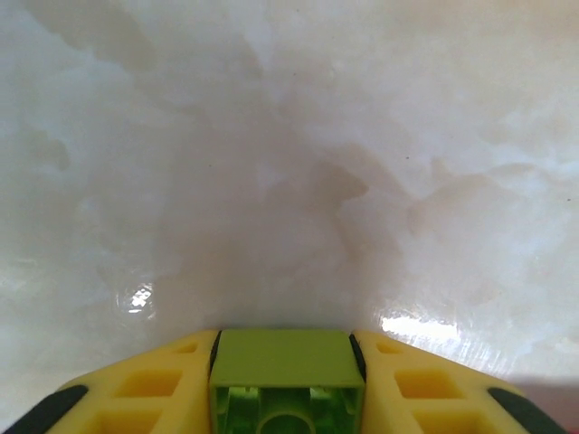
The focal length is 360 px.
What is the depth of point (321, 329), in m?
0.096
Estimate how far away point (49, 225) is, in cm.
8.3
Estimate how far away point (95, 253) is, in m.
0.086
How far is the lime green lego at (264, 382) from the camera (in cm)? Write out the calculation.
True size ≈ 3.0 cm
Edges: (210, 382), (364, 382)
Apparent size = 364 - 210 = 154 px
Distance = focal length × true size / apparent size = 360 × 3.0 / 154 = 7.0 cm
